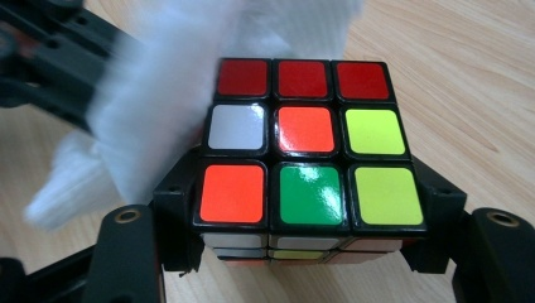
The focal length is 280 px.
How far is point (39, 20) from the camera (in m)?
0.075
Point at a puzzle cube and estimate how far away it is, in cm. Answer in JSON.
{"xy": [303, 145], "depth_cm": 6.4}
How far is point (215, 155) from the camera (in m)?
0.064
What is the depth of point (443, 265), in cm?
6.9
